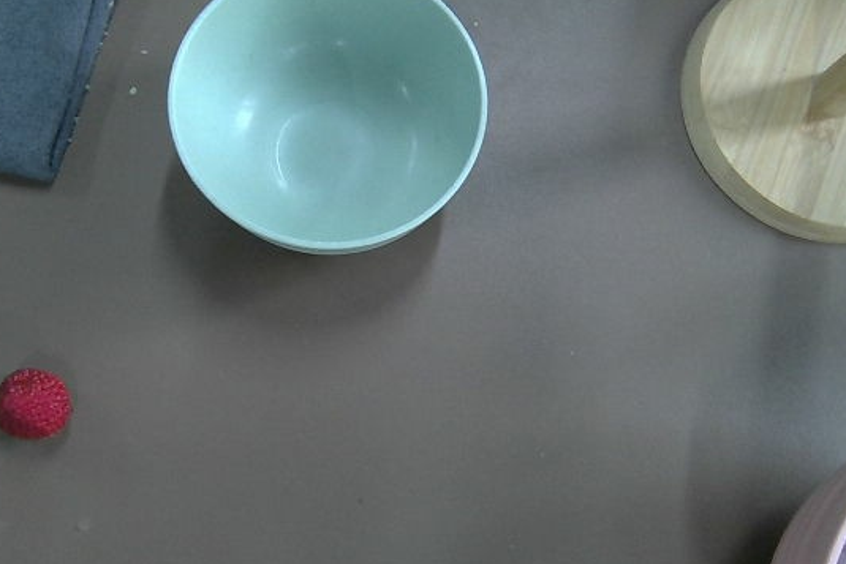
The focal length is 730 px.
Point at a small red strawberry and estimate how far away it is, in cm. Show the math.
Pixel: (30, 406)
Edge pixels: (17, 436), (48, 374)
Size in pixels = √((48 - 17)² + (436 - 374)²) = 69 px
Physical size ≈ 2.9 cm
Depth = focal length × physical size / size in pixels = 730 × 2.9 / 69 = 30.7 cm
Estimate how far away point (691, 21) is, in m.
0.387
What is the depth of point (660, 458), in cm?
34.4
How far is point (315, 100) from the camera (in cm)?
36.0
